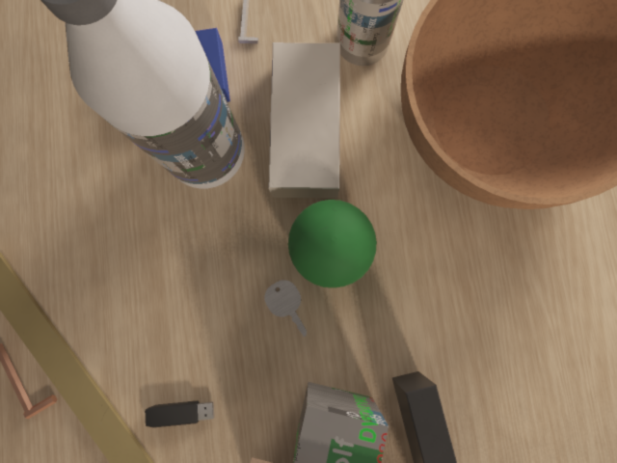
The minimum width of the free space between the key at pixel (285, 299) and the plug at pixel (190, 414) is 8.3 cm.
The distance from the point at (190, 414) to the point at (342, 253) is 17.5 cm.
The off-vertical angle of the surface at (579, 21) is 18 deg.
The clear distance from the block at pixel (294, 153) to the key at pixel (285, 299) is 6.9 cm.
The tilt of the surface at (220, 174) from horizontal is 90 deg.
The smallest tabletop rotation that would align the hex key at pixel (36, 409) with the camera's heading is 26 deg.
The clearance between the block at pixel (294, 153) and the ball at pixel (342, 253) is 0.9 cm.
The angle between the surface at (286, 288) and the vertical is 89 deg.
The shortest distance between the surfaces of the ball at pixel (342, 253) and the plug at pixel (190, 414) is 12.3 cm.
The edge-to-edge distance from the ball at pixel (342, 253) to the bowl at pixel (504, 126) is 5.8 cm.
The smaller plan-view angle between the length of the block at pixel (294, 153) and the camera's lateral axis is 89 deg.
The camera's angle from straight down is 8 deg.
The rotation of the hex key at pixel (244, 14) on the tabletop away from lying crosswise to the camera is 87 deg.
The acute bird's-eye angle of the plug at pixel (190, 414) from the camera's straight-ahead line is 89 deg.
